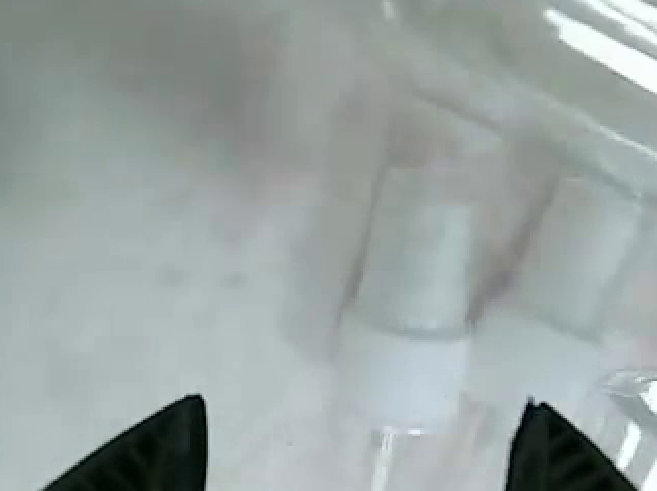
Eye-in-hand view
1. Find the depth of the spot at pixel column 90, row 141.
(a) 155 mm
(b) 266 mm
a
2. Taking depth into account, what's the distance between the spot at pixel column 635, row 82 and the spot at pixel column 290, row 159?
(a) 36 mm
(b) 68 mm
b
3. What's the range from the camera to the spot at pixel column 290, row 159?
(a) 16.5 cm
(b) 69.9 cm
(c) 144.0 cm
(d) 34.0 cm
a
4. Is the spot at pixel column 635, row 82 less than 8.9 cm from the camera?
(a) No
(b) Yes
a
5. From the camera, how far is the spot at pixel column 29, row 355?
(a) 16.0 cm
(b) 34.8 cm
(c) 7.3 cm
a
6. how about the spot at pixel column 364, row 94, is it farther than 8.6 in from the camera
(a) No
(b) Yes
a
